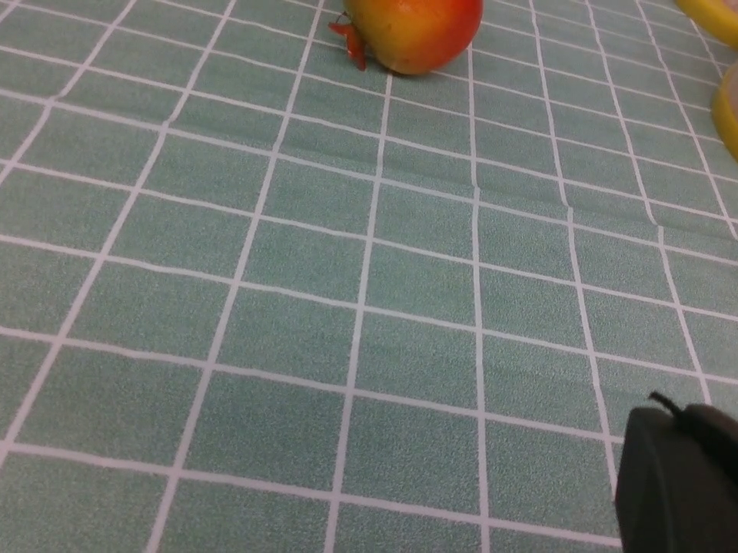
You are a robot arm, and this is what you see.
> How much distance separates the camera from the surface at (240, 328)?
around 24.9 cm
> So how far is the surface at (240, 328) from the surface at (320, 336)?
around 2.9 cm
> the surface at (320, 336) further than 10 cm from cam
yes
